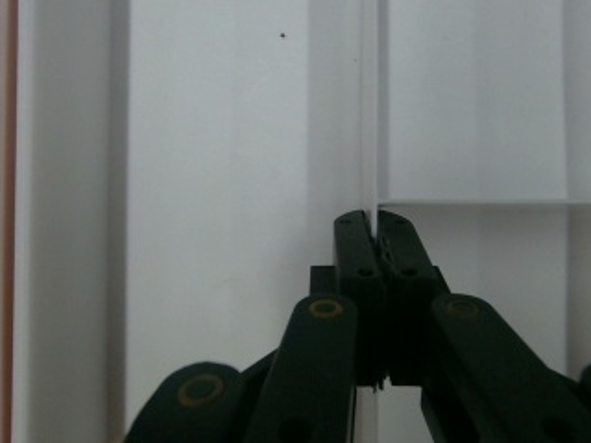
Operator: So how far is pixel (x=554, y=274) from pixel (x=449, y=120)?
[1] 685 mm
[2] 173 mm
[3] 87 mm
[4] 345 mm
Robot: 3
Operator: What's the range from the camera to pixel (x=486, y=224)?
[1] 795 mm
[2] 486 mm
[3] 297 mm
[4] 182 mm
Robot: 4
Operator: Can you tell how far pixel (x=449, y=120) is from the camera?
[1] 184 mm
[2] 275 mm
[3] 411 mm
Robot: 1
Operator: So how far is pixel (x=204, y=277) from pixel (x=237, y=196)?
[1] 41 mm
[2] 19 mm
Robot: 1
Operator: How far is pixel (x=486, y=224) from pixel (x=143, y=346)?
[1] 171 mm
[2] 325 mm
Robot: 1
